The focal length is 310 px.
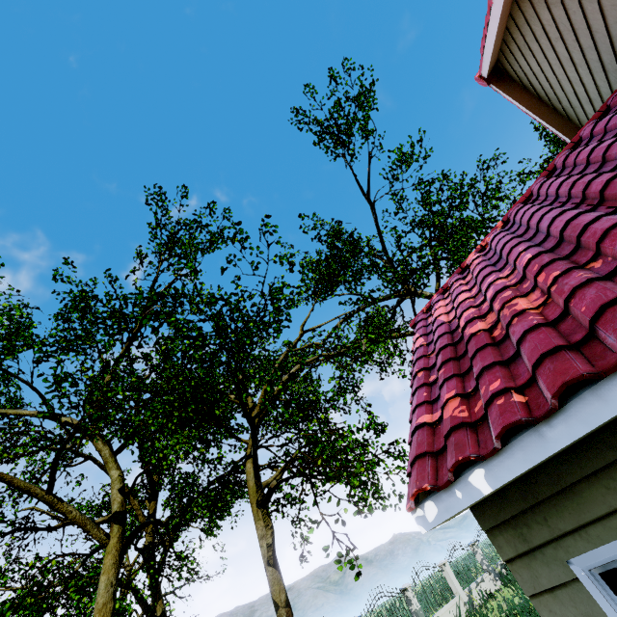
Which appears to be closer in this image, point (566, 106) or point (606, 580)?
point (606, 580)

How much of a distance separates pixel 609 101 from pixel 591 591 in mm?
6635

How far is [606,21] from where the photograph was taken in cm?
404

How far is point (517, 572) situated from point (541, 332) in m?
2.16

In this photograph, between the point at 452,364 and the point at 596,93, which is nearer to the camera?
the point at 452,364

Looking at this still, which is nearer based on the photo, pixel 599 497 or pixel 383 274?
pixel 599 497

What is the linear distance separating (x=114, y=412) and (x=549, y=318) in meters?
10.8

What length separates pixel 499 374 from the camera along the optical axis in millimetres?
3020

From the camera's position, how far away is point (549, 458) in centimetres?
261

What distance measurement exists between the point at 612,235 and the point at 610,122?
294 cm

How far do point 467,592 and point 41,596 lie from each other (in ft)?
59.4

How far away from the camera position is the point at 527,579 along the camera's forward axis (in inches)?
106

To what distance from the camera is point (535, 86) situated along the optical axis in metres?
6.55

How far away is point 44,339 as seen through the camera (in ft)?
41.5

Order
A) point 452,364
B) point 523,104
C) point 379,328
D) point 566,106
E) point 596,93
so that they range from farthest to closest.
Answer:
point 379,328 > point 523,104 > point 566,106 > point 596,93 > point 452,364

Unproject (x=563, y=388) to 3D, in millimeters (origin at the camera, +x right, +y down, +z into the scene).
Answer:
(1850, 577, 2238)

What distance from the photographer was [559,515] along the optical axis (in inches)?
102

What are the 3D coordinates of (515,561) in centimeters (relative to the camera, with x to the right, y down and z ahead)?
(186, 228, 278)

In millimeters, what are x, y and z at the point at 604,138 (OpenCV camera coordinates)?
(4242, -2435, 4414)

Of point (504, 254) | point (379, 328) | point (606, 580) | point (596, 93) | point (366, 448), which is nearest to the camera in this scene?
point (606, 580)

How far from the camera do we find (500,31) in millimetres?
5273

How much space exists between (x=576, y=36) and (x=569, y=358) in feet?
17.5

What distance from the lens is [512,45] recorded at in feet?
18.8
